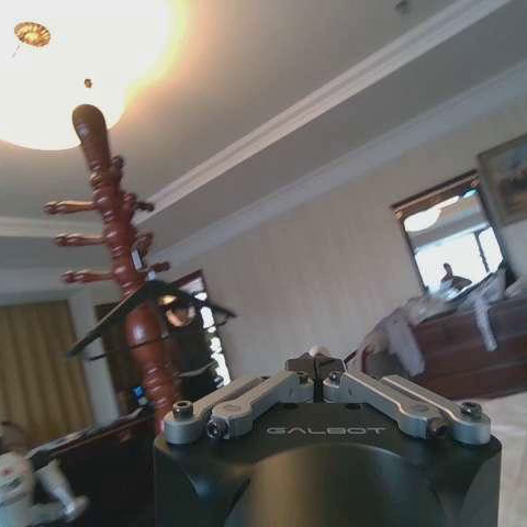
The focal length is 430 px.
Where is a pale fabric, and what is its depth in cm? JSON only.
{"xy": [8, 372], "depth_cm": 460.9}
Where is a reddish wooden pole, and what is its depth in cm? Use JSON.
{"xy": [115, 205], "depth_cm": 105.8}
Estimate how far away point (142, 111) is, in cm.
263.2
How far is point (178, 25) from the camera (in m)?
2.04
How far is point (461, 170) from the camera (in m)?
3.47
